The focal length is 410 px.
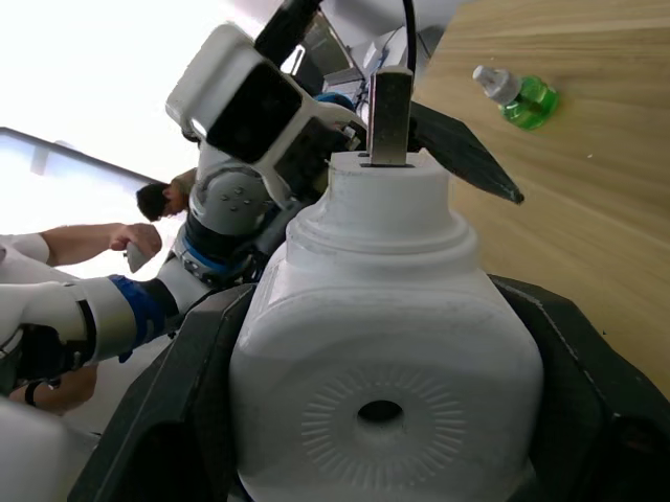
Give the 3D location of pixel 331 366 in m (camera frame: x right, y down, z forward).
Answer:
(-0.001, 0.020, 0.068)

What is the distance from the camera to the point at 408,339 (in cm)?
6.6

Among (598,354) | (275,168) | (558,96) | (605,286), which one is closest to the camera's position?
(598,354)

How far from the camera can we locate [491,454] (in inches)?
2.92

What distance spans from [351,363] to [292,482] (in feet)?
0.096

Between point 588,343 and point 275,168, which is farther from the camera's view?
point 275,168

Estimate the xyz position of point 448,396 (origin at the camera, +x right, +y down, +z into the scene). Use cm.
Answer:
(1.9, 2.6, 7.0)

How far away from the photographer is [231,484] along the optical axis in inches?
2.85

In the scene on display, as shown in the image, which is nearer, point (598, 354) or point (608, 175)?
point (598, 354)

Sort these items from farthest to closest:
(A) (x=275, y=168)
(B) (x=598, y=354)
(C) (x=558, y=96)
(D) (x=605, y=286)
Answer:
(C) (x=558, y=96) → (D) (x=605, y=286) → (A) (x=275, y=168) → (B) (x=598, y=354)

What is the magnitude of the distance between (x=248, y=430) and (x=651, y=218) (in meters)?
0.299

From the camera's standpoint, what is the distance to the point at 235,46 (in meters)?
0.149

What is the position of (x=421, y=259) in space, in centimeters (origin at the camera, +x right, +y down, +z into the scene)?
(1.5, 0.2, 6.9)

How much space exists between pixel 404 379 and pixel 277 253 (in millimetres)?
41

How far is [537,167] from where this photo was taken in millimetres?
368

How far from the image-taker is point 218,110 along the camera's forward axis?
15.3 centimetres

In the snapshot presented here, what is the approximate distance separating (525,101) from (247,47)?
0.961 feet

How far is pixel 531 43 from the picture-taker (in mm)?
432

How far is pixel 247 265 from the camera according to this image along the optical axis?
330 mm

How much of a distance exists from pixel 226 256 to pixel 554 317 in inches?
10.91

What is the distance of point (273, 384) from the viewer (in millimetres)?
68

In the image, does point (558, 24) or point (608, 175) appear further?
point (558, 24)
